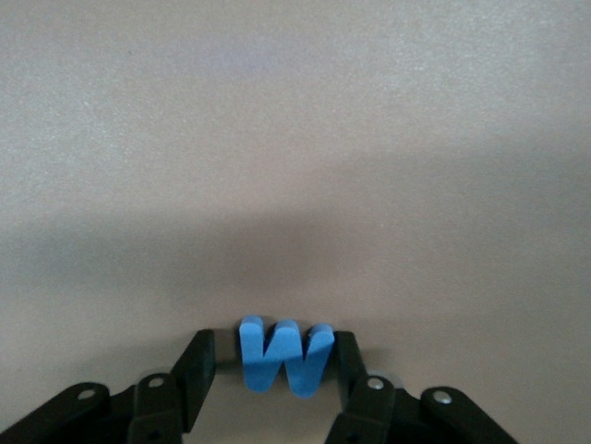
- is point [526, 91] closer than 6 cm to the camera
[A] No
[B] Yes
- [A] No
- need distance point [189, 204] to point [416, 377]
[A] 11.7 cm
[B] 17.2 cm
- [A] 11.7 cm
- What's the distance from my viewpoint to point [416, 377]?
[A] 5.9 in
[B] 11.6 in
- [A] 5.9 in
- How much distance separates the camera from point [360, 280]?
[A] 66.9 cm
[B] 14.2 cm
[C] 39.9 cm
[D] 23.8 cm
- [B] 14.2 cm
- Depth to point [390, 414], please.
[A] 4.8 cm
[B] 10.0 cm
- [B] 10.0 cm
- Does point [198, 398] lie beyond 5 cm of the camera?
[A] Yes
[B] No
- [A] Yes
